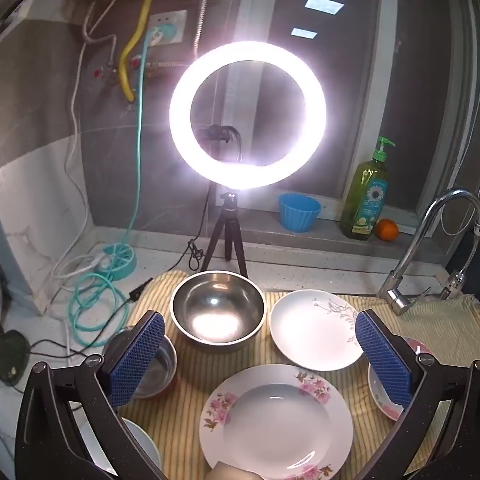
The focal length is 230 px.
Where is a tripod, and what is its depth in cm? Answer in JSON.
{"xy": [228, 222], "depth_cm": 44.0}
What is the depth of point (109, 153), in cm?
42.9
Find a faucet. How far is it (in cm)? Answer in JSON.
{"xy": [388, 292], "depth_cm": 45.8}
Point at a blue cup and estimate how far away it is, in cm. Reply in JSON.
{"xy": [298, 211], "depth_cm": 52.8}
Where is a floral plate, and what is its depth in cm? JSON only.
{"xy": [278, 422], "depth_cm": 24.3}
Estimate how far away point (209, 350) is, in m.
0.285
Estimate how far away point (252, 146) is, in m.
0.568
